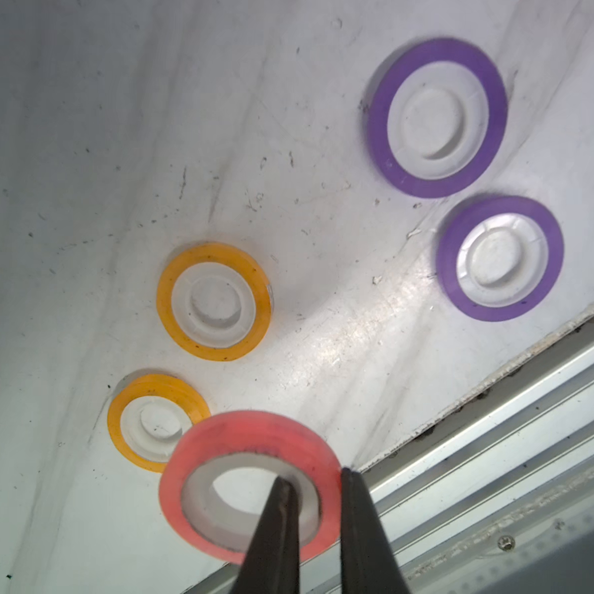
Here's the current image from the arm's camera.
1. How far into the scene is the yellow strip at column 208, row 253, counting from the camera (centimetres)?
15.0
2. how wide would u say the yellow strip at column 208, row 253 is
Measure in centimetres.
5.4
